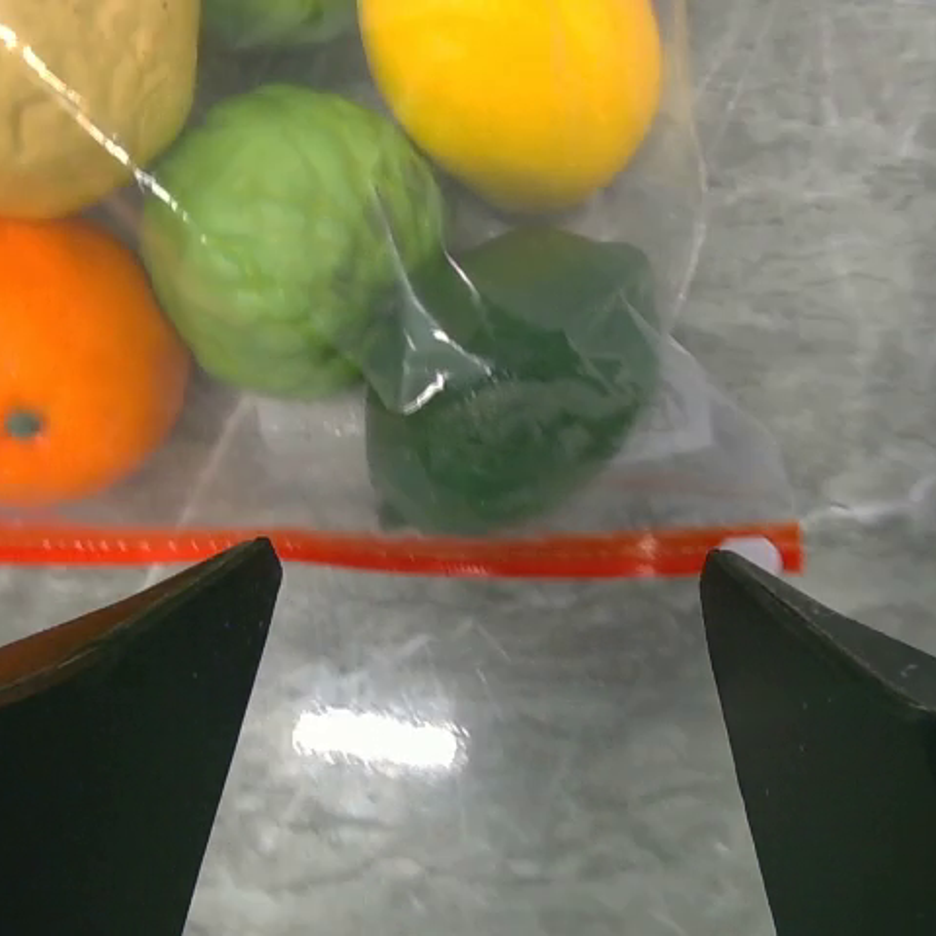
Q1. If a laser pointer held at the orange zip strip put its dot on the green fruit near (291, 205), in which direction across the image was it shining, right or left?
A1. left

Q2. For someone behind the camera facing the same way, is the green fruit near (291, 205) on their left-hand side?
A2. yes

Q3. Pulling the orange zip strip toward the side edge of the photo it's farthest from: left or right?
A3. left

